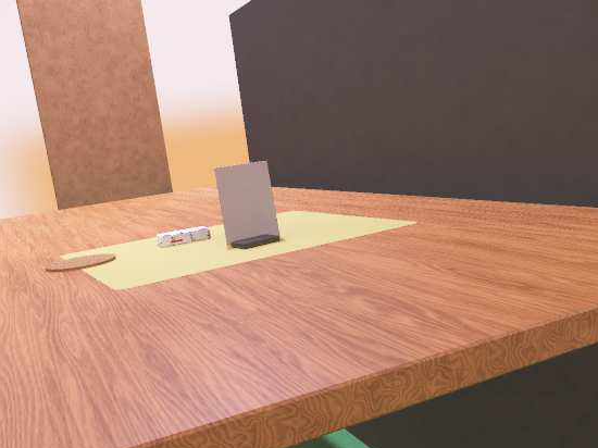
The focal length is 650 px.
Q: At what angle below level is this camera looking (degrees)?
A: approximately 8 deg
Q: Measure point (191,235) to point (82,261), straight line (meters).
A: approximately 0.17 metres
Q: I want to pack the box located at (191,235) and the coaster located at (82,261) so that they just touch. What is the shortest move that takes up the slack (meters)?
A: approximately 0.08 metres
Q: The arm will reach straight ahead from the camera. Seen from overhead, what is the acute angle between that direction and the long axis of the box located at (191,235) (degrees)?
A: approximately 68 deg
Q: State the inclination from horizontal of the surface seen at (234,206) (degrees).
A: approximately 73 deg
